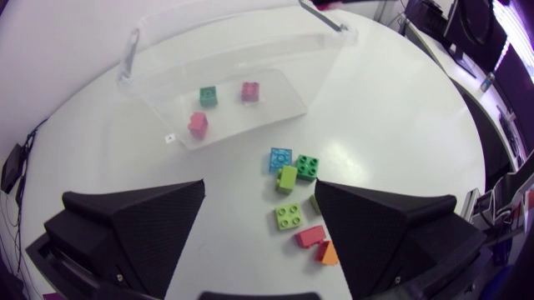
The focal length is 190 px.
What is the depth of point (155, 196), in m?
0.06
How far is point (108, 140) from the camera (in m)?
0.30
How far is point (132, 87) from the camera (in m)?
0.14
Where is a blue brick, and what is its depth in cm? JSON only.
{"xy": [280, 154], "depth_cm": 27.6}
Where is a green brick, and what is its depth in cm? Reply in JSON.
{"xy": [288, 212], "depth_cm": 23.3}
